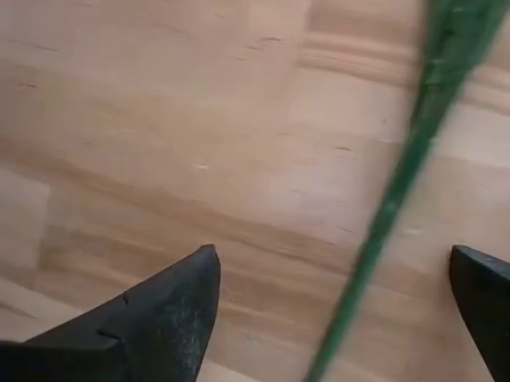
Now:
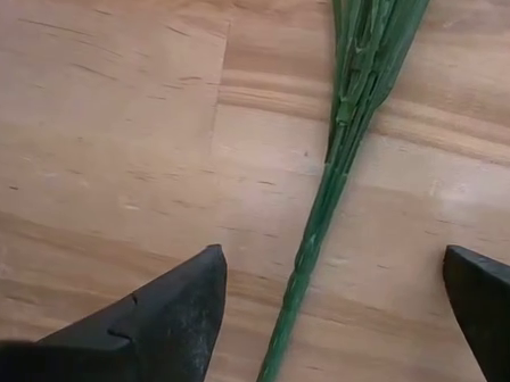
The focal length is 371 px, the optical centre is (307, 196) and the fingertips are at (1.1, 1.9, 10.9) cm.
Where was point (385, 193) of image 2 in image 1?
[467, 165]
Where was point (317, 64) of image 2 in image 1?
[405, 28]
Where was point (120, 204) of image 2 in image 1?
[191, 163]
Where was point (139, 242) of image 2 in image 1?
[209, 202]
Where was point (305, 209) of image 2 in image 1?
[381, 178]
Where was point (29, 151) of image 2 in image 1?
[106, 108]
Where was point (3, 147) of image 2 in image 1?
[83, 103]
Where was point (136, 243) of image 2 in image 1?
[206, 203]
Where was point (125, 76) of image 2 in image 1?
[205, 36]
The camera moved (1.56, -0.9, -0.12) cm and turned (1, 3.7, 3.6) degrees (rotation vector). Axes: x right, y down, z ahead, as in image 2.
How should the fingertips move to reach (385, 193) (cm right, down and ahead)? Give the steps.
In image 1: (467, 165)
Lens distortion: small
Without the rotation = (467, 165) rotated by (-1, -3.7, -3.6) degrees = (437, 163)
Parallax in x = 437 - 385 = 52 px
Pixels from centre = 437 - 307 = 130 px
Depth = (focal length · move right - pixels from centre · move ahead) / parallax = (371 · 1.56 - 130 · (-0.12)) / 52 = (578.76 - (-15.6)) / 52 = 594.36 / 52 = 11.4 cm
Right of the camera = (x - centre x) · depth / focal length = (385 - 307) · 11.4 / 371 = 2.4 cm
Down from the camera = (y - centre y) · depth / focal length = (193 - 196) · 11.4 / 371 = -0.1 cm
From the fingertips = (right, down, depth) - fingertips = (2.4, -0.1, 11.4) - (1.1, 1.9, 10.9) = (1.3, -2.0, 0.5) cm
Between the fingers? maybe
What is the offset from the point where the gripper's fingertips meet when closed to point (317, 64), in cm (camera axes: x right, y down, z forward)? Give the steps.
In image 1: (405, 28)
Lens distortion: small
Without the rotation = (405, 28) rotated by (-1, -3.7, -3.6) degrees = (369, 33)
Parallax in x = 369 - 317 = 52 px
Pixels from centre = 369 - 307 = 62 px
Depth = (focal length · move right - pixels from centre · move ahead) / parallax = (371 · 1.56 - 62 · (-0.12)) / 52 = (578.76 - (-7.44)) / 52 = 586.2 / 52 = 11.3 cm
Right of the camera = (x - centre x) · depth / focal length = (317 - 307) · 11.3 / 371 = 0.3 cm
Down from the camera = (y - centre y) · depth / focal length = (64 - 196) · 11.3 / 371 = -4.0 cm
From the fingertips = (right, down, depth) - fingertips = (0.3, -4.0, 11.3) - (1.1, 1.9, 10.9) = (-0.8, -5.9, 0.4) cm
Between the fingers? no
